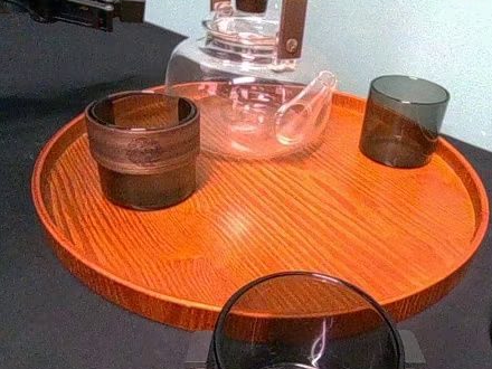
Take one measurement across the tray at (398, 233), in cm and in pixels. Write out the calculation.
True size ≈ 29.1 cm
Edge pixels: (41, 221), (486, 201)
Size in the image = √((486 - 41)² + (221 - 201)²) = 445 px
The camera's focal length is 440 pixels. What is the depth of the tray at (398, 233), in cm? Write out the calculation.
Distance = focal length × true size / size in the image = 440 × 29.1 / 445 = 28.8 cm
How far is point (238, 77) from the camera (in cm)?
33.2
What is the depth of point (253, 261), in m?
0.266
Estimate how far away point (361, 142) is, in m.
0.398
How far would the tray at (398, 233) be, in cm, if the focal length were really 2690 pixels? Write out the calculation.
Distance = focal length × true size / size in the image = 2690 × 29.1 / 445 = 175.9 cm
